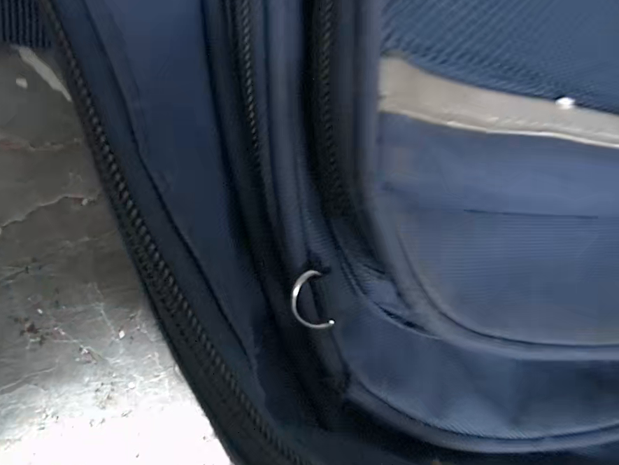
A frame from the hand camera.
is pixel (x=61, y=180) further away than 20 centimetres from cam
no
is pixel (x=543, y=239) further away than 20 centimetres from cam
no
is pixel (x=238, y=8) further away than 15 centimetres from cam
no
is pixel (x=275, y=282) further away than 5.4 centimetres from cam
yes
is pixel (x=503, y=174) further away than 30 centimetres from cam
no
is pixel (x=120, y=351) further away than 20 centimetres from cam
no
